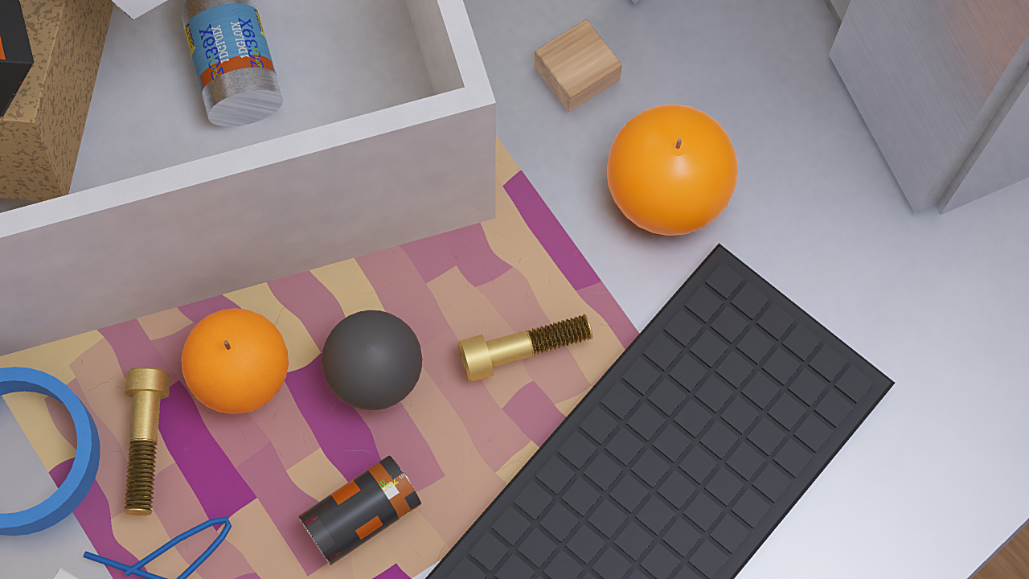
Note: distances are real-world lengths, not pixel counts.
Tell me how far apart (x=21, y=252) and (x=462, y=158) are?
236 millimetres

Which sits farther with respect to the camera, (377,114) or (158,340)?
(158,340)

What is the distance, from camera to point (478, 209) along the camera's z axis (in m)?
1.08

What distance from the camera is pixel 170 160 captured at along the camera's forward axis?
1.10m

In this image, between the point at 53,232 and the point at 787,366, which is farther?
the point at 787,366

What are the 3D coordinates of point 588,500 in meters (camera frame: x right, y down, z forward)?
(0.042, 0.118, 1.030)

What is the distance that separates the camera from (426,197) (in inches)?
40.66

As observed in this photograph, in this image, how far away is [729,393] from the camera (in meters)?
1.05

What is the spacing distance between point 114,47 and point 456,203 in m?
0.24

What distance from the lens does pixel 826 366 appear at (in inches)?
41.55

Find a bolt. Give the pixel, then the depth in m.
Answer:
(143,434), 1.035 m

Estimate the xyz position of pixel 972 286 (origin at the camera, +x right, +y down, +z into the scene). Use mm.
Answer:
(271, -2, 1089)

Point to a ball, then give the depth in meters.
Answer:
(371, 359), 1.013 meters

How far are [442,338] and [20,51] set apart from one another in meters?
0.29

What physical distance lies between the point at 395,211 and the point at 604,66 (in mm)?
164

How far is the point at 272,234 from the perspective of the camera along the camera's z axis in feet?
3.33

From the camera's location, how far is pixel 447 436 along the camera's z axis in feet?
3.47

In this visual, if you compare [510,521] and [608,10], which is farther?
[608,10]

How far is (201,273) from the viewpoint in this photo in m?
1.04
